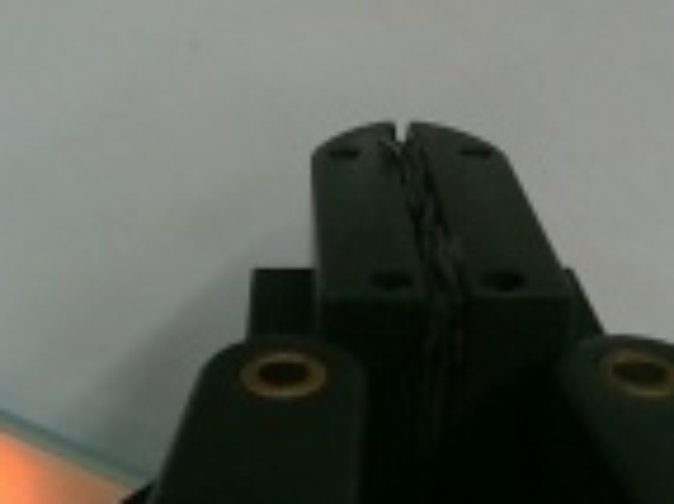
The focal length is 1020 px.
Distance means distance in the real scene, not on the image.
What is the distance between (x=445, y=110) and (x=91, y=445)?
0.232 ft

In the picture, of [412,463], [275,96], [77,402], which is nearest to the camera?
[412,463]

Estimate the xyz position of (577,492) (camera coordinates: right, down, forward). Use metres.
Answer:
(0.017, 0.017, 0.073)

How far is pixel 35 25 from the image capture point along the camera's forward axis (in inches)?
6.24

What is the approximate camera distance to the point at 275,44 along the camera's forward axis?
15.9 centimetres

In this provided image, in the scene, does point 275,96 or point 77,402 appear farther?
point 275,96

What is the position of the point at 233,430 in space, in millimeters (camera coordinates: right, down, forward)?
(-7, 12, 68)

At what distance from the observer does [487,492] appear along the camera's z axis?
0.275ft

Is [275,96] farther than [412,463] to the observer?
Yes

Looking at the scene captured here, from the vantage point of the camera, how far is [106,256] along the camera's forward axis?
14.0 cm

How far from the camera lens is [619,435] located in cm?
7.0

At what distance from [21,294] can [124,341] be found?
0.016 metres

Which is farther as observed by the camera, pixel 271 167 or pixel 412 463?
pixel 271 167

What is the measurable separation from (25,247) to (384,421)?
0.247ft

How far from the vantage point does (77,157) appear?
0.147 meters

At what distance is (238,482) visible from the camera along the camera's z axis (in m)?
0.064

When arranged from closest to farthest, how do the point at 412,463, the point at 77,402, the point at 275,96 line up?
the point at 412,463 → the point at 77,402 → the point at 275,96

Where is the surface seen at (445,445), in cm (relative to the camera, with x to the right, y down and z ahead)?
(0.8, 1.5, 8.3)

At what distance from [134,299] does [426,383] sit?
6.6 centimetres

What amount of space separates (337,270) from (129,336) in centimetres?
5.9

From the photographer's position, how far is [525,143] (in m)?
0.153

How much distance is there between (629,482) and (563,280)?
0.020m

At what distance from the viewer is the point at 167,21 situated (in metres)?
0.160
